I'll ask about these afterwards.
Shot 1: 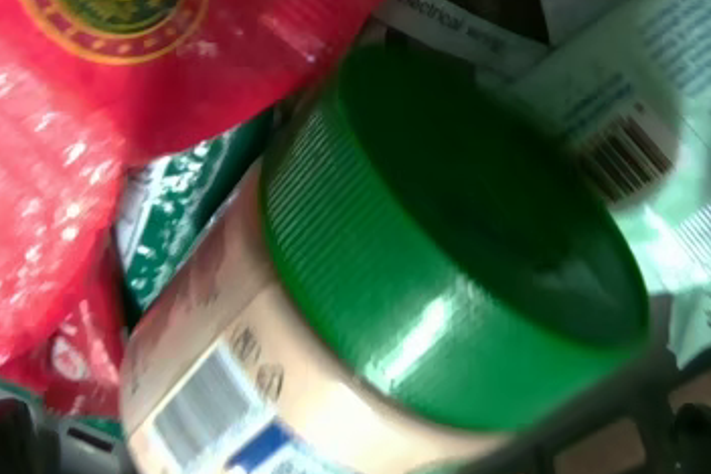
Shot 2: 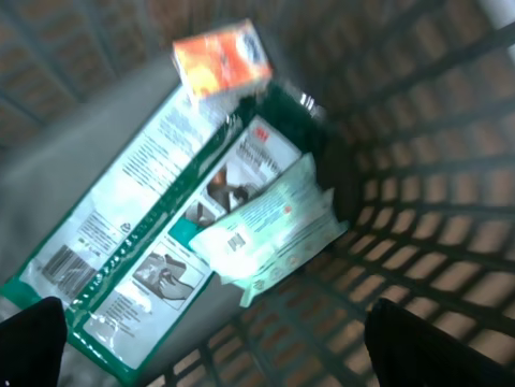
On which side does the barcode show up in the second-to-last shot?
left
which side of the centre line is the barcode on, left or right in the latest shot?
left
